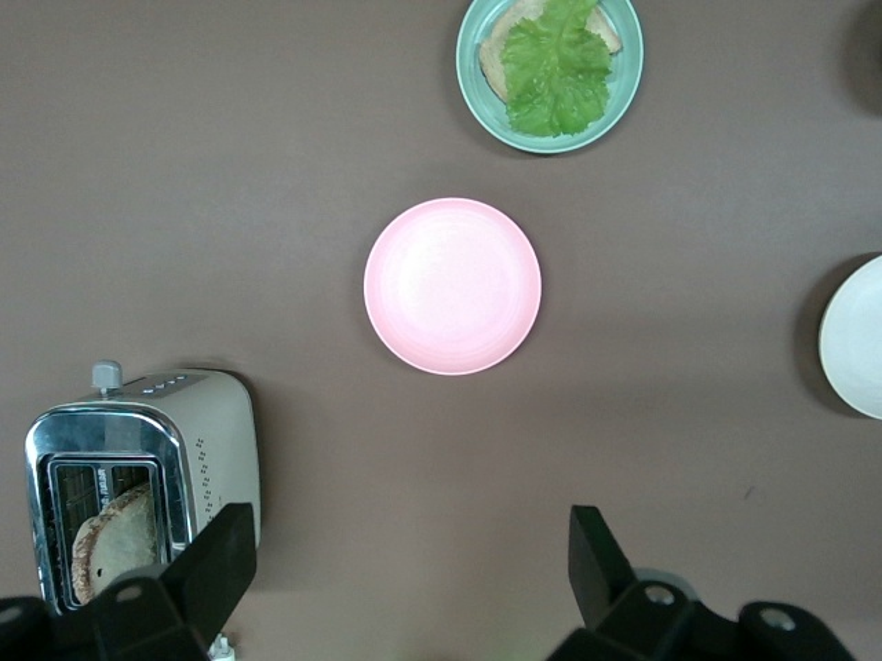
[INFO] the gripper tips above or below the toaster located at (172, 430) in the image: below
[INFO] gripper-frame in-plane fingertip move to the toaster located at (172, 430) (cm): left: 23.8; down: 5.1
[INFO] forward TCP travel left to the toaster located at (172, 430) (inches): 12.4
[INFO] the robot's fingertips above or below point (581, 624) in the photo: above
